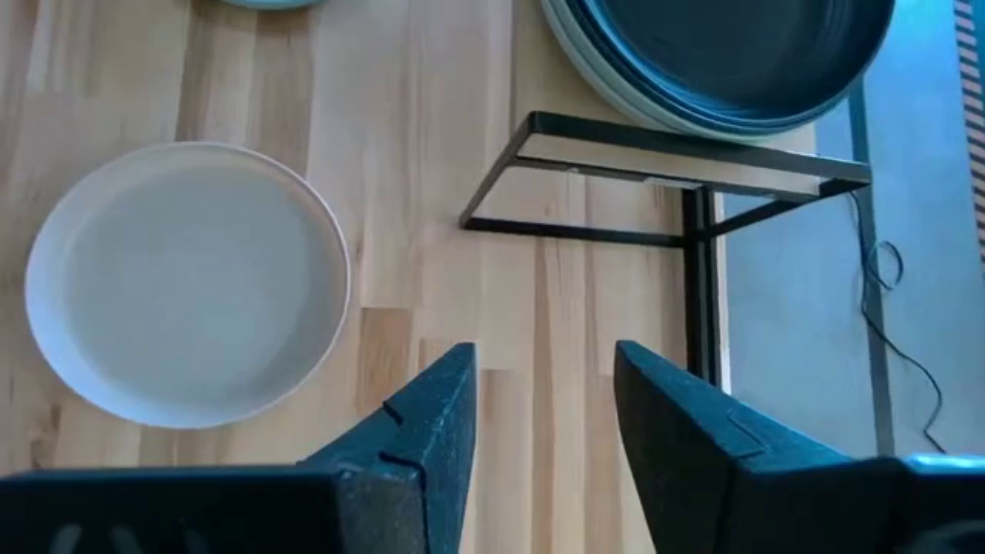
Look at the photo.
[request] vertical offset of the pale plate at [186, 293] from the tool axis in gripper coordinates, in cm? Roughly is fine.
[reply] down: 7 cm
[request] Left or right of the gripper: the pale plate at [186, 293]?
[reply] left
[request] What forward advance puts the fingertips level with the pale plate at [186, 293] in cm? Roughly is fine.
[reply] 21 cm
